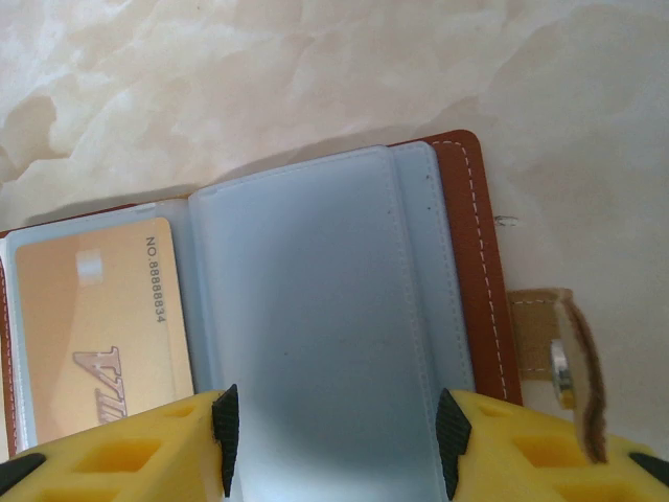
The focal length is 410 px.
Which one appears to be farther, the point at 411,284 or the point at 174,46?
the point at 174,46

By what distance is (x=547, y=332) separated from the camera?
9.6cm

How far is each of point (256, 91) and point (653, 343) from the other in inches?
4.74

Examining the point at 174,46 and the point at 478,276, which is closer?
the point at 478,276

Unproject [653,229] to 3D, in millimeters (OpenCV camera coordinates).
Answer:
(72, -6, 91)

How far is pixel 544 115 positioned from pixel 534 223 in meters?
0.026

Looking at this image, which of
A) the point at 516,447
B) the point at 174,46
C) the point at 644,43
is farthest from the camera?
the point at 174,46

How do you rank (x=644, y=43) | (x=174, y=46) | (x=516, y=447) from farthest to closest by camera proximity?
(x=174, y=46)
(x=644, y=43)
(x=516, y=447)

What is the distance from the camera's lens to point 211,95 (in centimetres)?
12.6

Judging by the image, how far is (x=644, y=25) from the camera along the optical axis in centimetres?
9.2

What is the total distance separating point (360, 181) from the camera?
0.101 metres

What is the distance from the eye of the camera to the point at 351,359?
10.1 centimetres

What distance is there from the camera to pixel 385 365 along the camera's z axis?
0.099 m

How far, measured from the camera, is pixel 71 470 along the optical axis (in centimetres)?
6.1

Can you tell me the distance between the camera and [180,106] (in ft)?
0.424

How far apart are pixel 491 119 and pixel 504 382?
6.4 centimetres

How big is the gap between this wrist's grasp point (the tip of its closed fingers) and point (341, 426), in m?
0.011

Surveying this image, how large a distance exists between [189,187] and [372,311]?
7.0 centimetres

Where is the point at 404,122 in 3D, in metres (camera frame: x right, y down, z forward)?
(0.018, -0.035, 0.108)

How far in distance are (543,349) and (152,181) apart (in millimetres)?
123

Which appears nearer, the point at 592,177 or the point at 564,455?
the point at 564,455

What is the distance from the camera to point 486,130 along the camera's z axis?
4.02 inches

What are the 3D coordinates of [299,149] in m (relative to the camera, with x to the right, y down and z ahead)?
(-0.010, -0.030, 0.117)

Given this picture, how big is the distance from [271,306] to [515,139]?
0.243 feet

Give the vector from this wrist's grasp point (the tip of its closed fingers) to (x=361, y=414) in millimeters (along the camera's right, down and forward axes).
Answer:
(6, 4, 7)

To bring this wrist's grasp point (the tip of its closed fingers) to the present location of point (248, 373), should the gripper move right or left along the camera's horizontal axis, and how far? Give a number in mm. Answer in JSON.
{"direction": "left", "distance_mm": 24}

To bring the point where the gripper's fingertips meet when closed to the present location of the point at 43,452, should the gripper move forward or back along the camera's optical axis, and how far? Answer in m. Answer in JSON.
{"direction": "back", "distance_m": 0.028}
